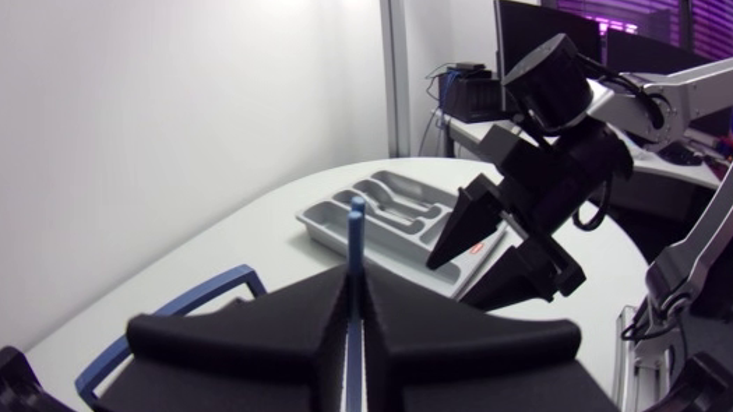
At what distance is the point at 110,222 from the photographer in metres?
0.507

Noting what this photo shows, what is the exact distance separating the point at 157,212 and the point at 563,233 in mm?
906

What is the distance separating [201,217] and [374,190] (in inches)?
17.27

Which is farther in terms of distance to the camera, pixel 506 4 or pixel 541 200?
pixel 506 4

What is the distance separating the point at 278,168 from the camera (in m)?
0.907

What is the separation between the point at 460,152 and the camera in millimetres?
1688

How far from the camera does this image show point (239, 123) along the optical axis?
750 millimetres

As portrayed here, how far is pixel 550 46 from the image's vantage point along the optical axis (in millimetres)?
193

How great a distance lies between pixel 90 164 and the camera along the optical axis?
0.442 m

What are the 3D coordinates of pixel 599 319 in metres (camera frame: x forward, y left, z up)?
(0.390, -0.381, -0.189)

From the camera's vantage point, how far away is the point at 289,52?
81.9cm

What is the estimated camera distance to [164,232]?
0.629 metres

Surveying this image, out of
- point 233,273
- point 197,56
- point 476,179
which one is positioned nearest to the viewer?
point 233,273

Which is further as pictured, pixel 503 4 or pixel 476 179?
pixel 503 4

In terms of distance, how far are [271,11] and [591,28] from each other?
1.387 meters

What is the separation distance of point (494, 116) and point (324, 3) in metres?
0.899

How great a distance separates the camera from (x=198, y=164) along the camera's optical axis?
67.6 cm

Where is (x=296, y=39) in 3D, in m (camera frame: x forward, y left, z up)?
(0.830, 0.205, 0.491)

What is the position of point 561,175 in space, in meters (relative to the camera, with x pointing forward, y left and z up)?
(0.206, -0.148, 0.021)

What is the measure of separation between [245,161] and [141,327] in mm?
824

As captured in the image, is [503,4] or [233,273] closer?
[233,273]

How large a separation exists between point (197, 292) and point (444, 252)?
0.743 ft

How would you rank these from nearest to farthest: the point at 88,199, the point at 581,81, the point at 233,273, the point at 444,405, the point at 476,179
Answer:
the point at 444,405 < the point at 581,81 < the point at 233,273 < the point at 476,179 < the point at 88,199
